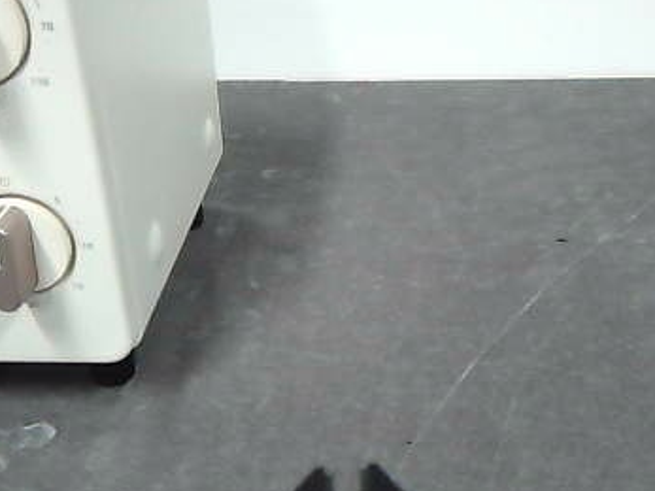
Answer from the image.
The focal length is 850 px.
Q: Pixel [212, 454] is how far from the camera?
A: 315 mm.
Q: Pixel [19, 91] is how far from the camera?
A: 272 mm.
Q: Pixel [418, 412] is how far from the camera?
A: 334 mm.
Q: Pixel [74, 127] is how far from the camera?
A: 277 mm.
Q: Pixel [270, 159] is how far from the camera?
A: 565 mm.
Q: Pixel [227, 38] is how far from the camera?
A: 702 mm.
